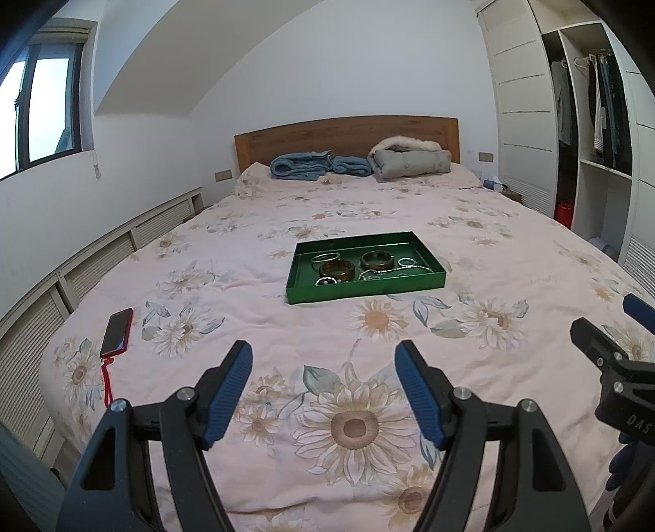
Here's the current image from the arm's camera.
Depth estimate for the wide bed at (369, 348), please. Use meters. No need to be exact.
From the lens, the wide bed at (369, 348) is about 0.34 m away.
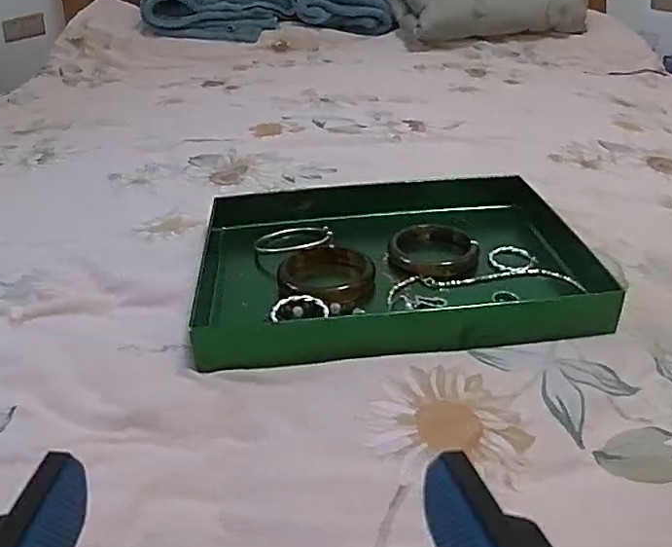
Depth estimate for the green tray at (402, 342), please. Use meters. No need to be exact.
From the lens, the green tray at (402, 342) is about 0.38 m away.
